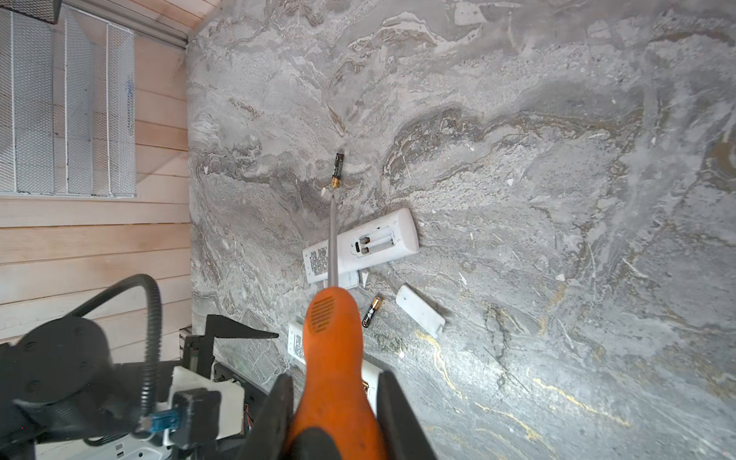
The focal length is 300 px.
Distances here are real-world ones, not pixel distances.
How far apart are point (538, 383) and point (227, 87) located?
661 millimetres

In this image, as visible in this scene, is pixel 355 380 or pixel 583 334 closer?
pixel 355 380

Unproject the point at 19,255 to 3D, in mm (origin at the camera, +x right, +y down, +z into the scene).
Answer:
(-701, 49, 520)

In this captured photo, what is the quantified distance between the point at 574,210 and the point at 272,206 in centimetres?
41.2

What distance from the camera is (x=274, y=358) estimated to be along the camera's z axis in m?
0.520

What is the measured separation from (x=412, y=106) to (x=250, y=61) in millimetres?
362

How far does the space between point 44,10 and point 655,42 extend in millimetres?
805

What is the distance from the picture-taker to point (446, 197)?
328 millimetres

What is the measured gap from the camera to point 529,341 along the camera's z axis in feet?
0.958

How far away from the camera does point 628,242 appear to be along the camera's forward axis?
25.1 centimetres

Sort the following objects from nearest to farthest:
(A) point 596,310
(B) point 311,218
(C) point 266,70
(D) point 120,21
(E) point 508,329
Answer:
(A) point 596,310 → (E) point 508,329 → (B) point 311,218 → (C) point 266,70 → (D) point 120,21

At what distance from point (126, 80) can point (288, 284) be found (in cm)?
53.9

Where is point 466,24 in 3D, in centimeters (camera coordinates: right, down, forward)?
(9.6, -19.1, 30.6)

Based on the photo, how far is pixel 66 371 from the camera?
192 millimetres

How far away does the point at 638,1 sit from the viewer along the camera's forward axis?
23.9 centimetres

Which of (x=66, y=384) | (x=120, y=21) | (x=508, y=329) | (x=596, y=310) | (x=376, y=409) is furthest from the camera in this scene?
(x=120, y=21)

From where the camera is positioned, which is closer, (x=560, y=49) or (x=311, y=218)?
(x=560, y=49)

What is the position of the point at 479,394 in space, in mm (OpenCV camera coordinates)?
(108, 152, 320)

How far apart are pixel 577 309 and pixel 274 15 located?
556mm

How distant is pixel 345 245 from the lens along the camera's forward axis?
385mm

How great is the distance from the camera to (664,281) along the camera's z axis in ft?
0.795

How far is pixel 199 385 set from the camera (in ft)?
0.759

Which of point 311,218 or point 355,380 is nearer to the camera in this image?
point 355,380
